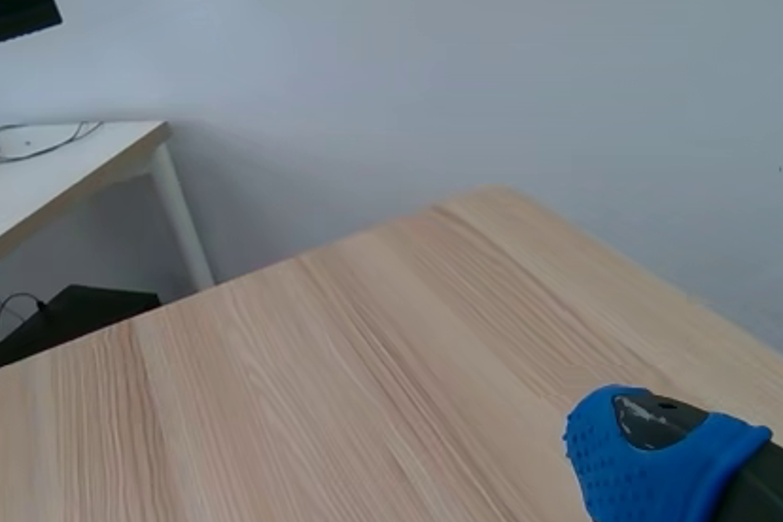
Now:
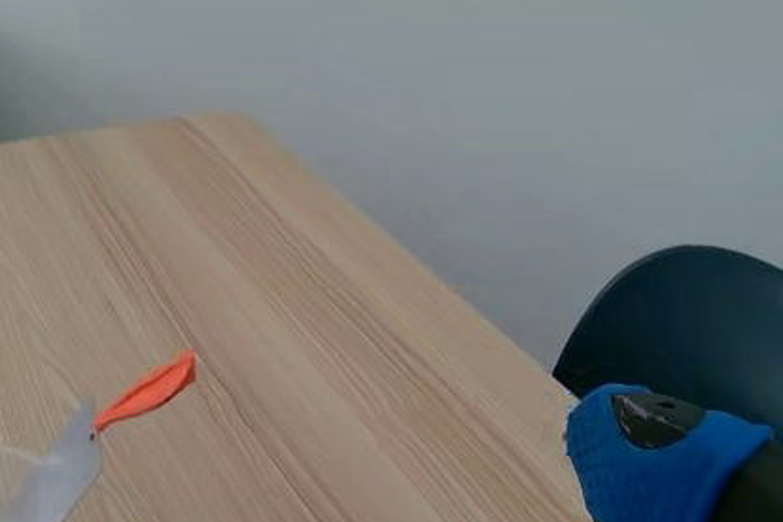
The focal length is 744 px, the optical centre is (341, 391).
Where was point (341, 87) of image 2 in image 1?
[610, 130]
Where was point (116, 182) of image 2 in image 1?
[381, 302]
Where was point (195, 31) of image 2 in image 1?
[432, 100]
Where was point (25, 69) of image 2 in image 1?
[263, 170]
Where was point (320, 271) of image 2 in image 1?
hidden
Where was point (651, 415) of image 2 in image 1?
on the gripper
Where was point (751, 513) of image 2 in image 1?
on the gripper
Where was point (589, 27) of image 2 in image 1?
out of view
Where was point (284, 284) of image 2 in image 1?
hidden
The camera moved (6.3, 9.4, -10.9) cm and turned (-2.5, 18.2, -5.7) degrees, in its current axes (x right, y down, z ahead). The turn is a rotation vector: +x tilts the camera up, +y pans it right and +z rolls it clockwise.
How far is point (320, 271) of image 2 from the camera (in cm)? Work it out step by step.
Same point in image 1: hidden, so can't triangulate
Estimated depth ≈ 61.3 cm
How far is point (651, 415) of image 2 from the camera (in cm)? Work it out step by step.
Same point in image 1: it moves with the camera, so can't triangulate
Estimated depth ≈ 9.6 cm
